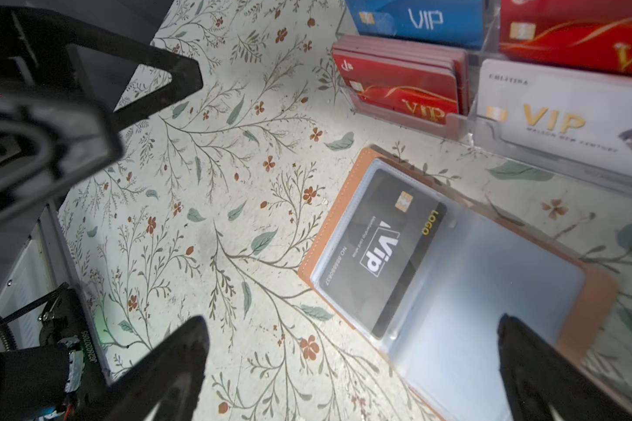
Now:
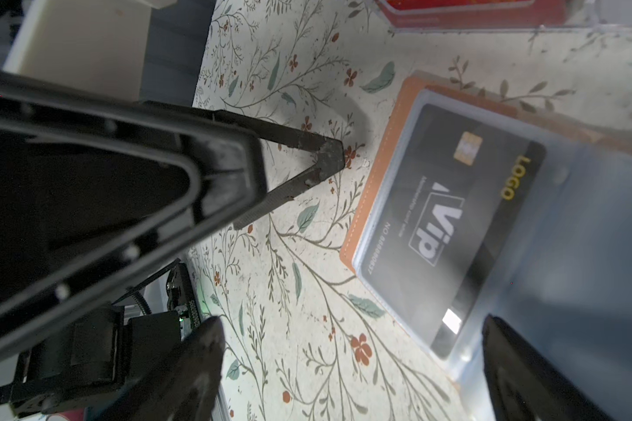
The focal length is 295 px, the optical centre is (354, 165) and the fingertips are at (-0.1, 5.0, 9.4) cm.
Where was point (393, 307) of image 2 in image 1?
[344, 308]
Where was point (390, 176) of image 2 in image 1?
[349, 214]
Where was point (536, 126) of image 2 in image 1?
[442, 194]
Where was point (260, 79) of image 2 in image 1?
[218, 112]
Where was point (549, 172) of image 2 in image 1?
[447, 221]
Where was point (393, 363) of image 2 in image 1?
[337, 353]
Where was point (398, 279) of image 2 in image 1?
[350, 287]
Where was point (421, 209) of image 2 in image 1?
[371, 238]
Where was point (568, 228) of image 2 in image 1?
[454, 252]
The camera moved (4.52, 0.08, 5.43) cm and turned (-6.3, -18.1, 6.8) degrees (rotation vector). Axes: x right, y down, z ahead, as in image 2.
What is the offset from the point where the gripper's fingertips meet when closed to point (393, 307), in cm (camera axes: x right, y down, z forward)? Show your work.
Match in image 1: (344, 308)
Lens distortion: small
Without the rotation = (344, 308) rotated by (6.3, 18.1, -6.8) degrees = (453, 270)
Shift in x = 453 - 393 = 60 px
Pixels from centre = 453 - 354 = 99 px
Depth = (focal length × move right - pixels from centre × move ahead) / shift = (295 × 4.52 - 99 × 5.43) / 60 = (1333.4 - 537.57) / 60 = 795.83 / 60 = 13.3 cm
Right of the camera ≈ 1.7 cm
Down from the camera ≈ 6.0 cm
Offset = (right, down, depth) - fingertips = (1.7, 6.0, 13.3) - (-0.1, 5.0, 9.4) = (1.8, 1.0, 3.9) cm
Would the fingertips close on that exact spot? no
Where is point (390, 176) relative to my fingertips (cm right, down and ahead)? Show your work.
Match in image 1: (349, 214)
Lens distortion: small
Without the rotation = (349, 214) rotated by (6.3, 18.1, -6.8) degrees = (448, 177)
Shift in x = 448 - 390 = 58 px
Pixels from centre = 448 - 354 = 94 px
Depth = (focal length × move right - pixels from centre × move ahead) / shift = (295 × 4.52 - 94 × 5.43) / 58 = (1333.4 - 510.42) / 58 = 822.98 / 58 = 14.2 cm
Right of the camera = (x - centre x) × depth / focal length = (390 - 354) × 14.2 / 295 = 1.7 cm
Down from the camera = (y - centre y) × depth / focal length = (176 - 165) × 14.2 / 295 = 0.5 cm
Offset = (right, down, depth) - fingertips = (1.7, 0.5, 14.2) - (-0.1, 5.0, 9.4) = (1.8, -4.5, 4.8) cm
Would the fingertips close on that exact spot? no
